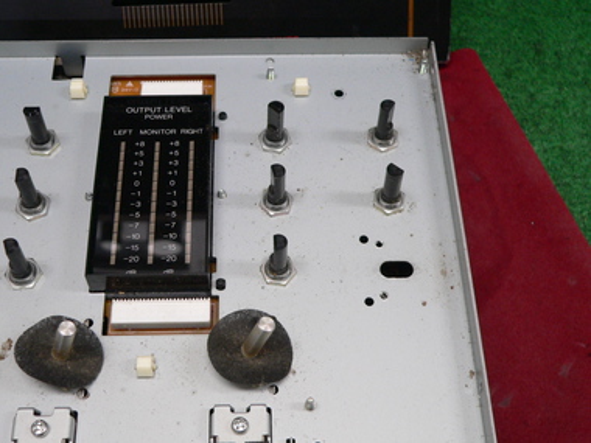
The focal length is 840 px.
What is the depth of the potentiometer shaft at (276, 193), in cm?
30.2
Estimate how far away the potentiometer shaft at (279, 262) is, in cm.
28.7
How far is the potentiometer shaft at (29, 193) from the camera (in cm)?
29.9
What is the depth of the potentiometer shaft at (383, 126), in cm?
31.8
